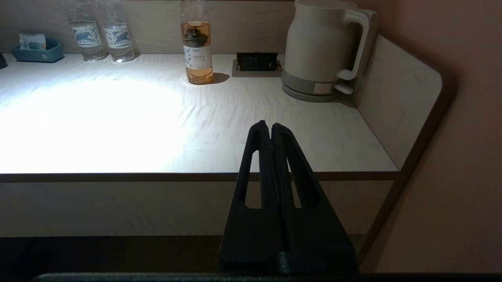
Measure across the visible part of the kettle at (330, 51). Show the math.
Real span ≈ 16.7 cm
Opposite edges: (287, 42), (367, 60)
Span in pixels = √((367 - 287)² + (60 - 42)²) = 82 px
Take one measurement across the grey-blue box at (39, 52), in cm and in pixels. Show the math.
Real span ≈ 12.7 cm
Opposite edges: (16, 59), (60, 47)
Span in pixels = √((60 - 16)² + (59 - 47)²) = 46 px
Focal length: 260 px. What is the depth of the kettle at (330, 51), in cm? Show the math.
Depth = focal length × real span / span in pixels = 260 × 16.7 / 82 = 53.0 cm
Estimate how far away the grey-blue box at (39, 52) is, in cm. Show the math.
Depth = focal length × real span / span in pixels = 260 × 12.7 / 46 = 71.8 cm
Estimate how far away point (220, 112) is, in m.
0.518
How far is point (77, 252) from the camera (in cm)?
92.9
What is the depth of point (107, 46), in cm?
76.6
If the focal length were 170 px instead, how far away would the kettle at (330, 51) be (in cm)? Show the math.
Depth = focal length × real span / span in pixels = 170 × 16.7 / 82 = 34.6 cm
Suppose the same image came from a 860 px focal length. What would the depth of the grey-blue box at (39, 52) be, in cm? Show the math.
Depth = focal length × real span / span in pixels = 860 × 12.7 / 46 = 237.4 cm
